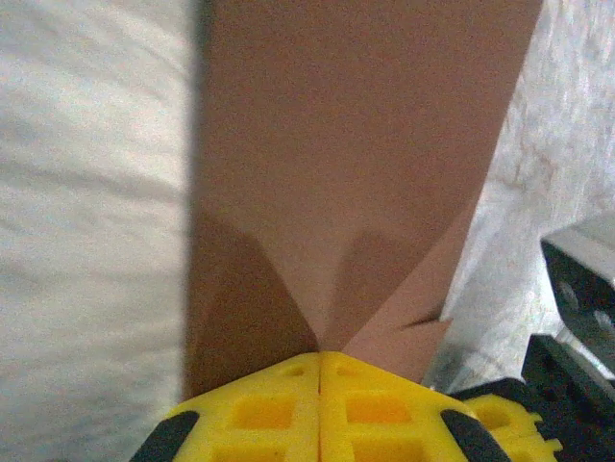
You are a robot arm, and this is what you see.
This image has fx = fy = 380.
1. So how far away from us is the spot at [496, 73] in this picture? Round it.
Close to 0.11 m.
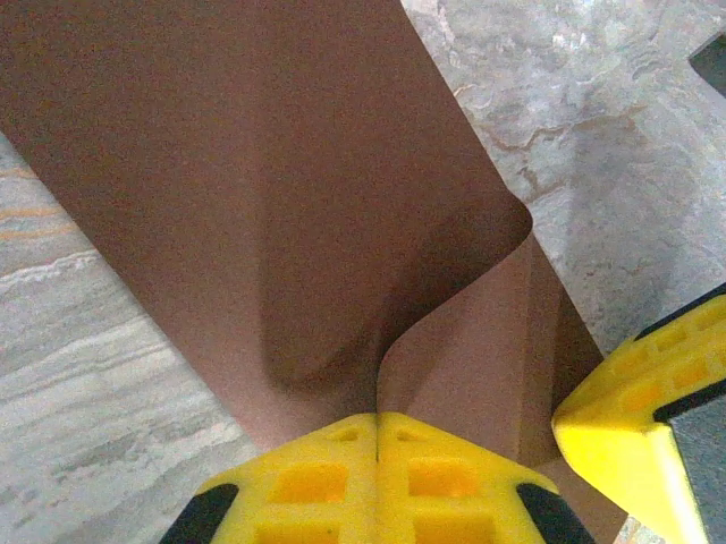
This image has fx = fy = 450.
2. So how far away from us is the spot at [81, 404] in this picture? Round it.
Close to 0.08 m.
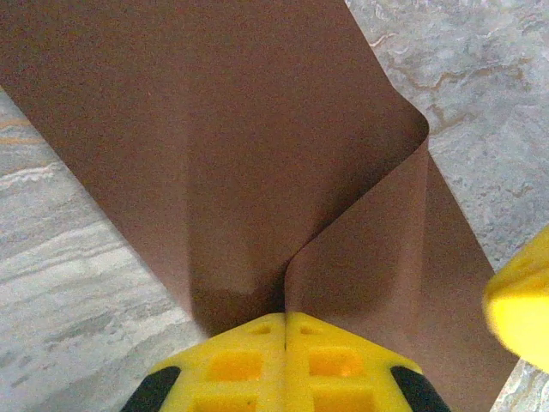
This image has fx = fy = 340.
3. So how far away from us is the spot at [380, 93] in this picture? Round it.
Close to 0.11 m.
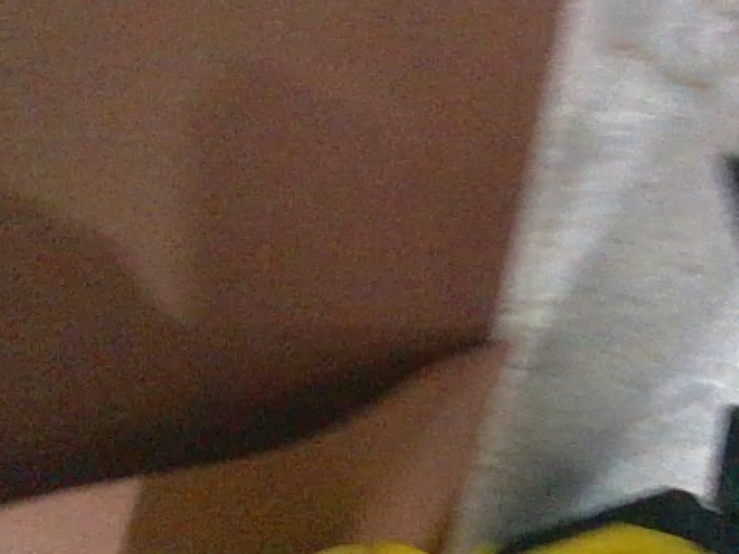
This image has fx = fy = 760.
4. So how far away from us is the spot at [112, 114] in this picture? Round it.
Close to 0.07 m.
